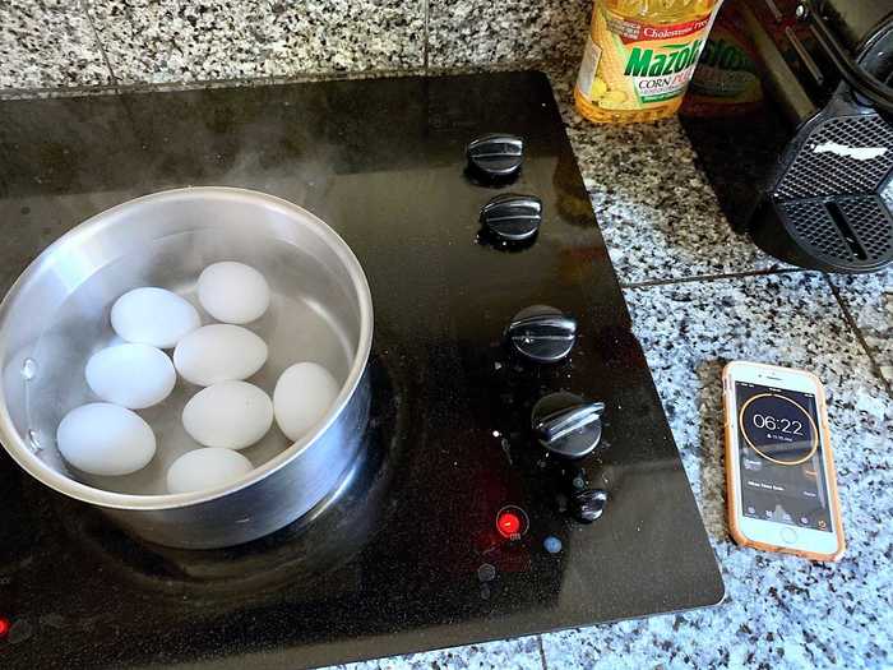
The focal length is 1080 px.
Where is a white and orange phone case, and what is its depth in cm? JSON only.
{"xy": [735, 458], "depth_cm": 69.4}
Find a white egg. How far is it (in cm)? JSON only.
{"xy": [105, 439], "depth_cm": 68.2}
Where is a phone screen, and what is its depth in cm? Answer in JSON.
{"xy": [781, 457], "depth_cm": 69.4}
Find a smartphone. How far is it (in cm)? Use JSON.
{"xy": [781, 461], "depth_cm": 69.2}
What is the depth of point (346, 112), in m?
0.888
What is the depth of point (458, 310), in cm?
76.9
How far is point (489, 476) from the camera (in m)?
0.692
